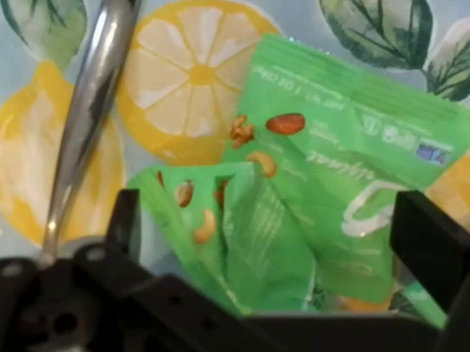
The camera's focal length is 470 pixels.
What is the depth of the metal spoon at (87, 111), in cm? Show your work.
Real size ≈ 1.6 cm
Edges: (69, 106), (105, 117)
Apparent size = √((105 - 69)² + (117 - 106)²) = 38 px
Distance from the camera = focal length · real size / apparent size = 470 · 1.6 / 38 = 19.8 cm
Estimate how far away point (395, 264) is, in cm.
19.4
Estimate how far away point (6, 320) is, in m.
0.090
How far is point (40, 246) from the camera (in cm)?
22.2
